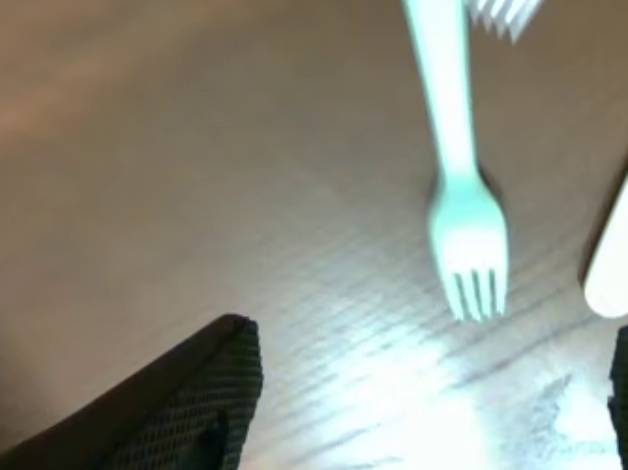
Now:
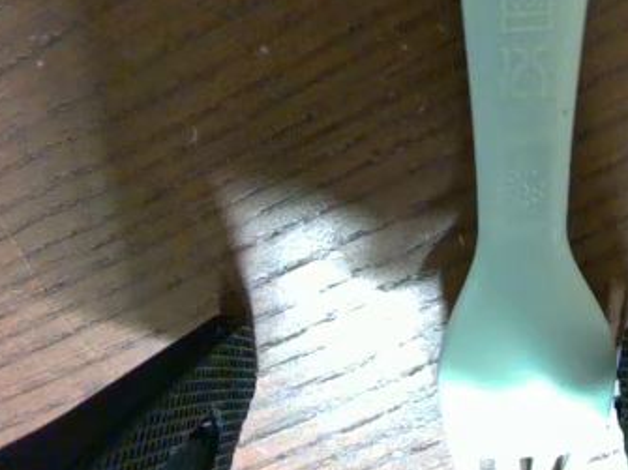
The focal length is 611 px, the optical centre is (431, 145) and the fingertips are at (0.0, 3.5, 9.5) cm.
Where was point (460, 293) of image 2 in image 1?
[434, 203]
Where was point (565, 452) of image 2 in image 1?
[492, 267]
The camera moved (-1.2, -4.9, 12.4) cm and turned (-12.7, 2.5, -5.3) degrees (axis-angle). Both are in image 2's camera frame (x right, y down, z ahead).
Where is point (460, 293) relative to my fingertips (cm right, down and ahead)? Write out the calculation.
In image 1: (434, 203)
Lens distortion: small
Without the rotation = (434, 203) rotated by (12.7, -2.5, 5.3) degrees = (408, 66)
Parallax in y = 66 - 293 = -227 px
Pixels from centre = 66 - 145 = -79 px
Depth = (focal length * move down - pixels from centre * move ahead) / parallax = (611 * (-4.9) - (-79) * 12.4) / (-227) = (-2993.9 - (-979.6)) / (-227) = -2014.3 / (-227) = 8.9 cm
Right of the camera = (x - centre x) * depth / focal length = (460 - 431) * 8.9 / 611 = 0.4 cm
Down from the camera = (y - centre y) * depth / focal length = (293 - 145) * 8.9 / 611 = 2.2 cm
From the fingertips = (right, down, depth) - fingertips = (0.4, 2.2, 8.9) - (0.0, 3.5, 9.5) = (0.4, -1.3, -0.6) cm
Between the fingers? maybe
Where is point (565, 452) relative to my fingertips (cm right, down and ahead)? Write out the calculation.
In image 1: (492, 267)
Lens distortion: small
Without the rotation = (492, 267) rotated by (12.7, -2.5, 5.3) degrees = (459, 134)
Parallax in y = 134 - 452 = -318 px
Pixels from centre = 134 - 145 = -11 px
Depth = (focal length * move down - pixels from centre * move ahead) / parallax = (611 * (-4.9) - (-11) * 12.4) / (-318) = (-2993.9 - (-136.4)) / (-318) = -2857.5 / (-318) = 9.0 cm
Right of the camera = (x - centre x) * depth / focal length = (565 - 431) * 9.0 / 611 = 2.0 cm
Down from the camera = (y - centre y) * depth / focal length = (452 - 145) * 9.0 / 611 = 4.5 cm
From the fingertips = (right, down, depth) - fingertips = (2.0, 4.5, 9.0) - (0.0, 3.5, 9.5) = (2.0, 1.0, -0.5) cm
Between the fingers? maybe
